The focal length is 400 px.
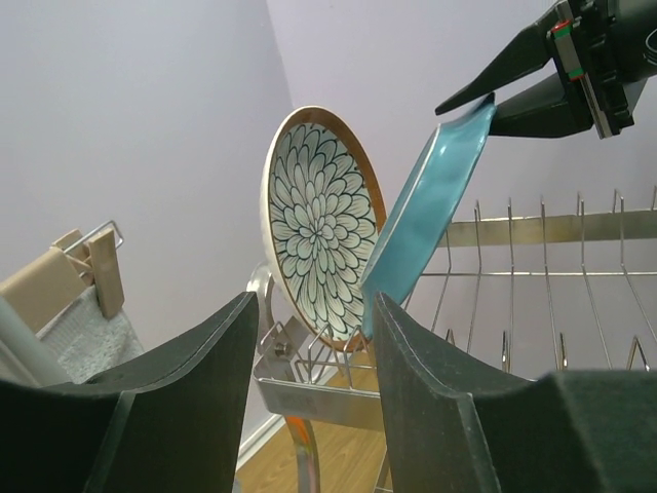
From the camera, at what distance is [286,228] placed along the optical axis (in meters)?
0.32

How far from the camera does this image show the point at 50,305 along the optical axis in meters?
0.20

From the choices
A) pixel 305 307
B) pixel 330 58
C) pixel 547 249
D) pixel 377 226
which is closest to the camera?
pixel 305 307

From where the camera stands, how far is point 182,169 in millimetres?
568

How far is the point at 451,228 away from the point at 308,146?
0.586 feet

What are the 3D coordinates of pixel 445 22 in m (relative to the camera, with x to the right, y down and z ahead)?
(0.142, -0.285, 0.495)

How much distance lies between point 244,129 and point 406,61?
264 mm

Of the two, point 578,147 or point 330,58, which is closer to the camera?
point 578,147

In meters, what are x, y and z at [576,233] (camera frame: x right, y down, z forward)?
(0.232, -0.017, 0.377)

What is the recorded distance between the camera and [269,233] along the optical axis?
0.25 m

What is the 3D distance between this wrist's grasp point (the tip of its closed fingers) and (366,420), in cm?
12.6

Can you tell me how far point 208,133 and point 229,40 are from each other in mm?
142

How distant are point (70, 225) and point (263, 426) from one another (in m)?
0.46

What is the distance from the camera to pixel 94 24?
18.05 inches

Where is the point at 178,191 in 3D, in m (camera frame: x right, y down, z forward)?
(-0.217, -0.085, 0.569)

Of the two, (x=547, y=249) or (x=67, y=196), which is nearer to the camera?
(x=67, y=196)

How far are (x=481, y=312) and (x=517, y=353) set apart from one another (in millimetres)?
87

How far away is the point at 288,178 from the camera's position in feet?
1.07

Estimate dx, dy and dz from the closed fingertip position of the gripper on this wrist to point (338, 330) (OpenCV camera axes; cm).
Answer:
(1.2, 4.7, 18.9)

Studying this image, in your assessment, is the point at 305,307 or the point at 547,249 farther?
the point at 547,249

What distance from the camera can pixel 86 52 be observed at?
0.46 meters

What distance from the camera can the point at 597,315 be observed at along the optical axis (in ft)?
1.79

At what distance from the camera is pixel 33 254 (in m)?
0.45

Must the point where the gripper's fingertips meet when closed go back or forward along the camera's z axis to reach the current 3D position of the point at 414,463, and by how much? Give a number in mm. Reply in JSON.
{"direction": "back", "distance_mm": 75}

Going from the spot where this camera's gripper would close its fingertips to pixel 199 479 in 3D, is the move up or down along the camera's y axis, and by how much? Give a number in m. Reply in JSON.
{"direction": "down", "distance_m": 0.029}

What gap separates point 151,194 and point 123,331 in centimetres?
32.7

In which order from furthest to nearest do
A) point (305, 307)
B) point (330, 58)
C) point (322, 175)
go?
point (330, 58), point (322, 175), point (305, 307)
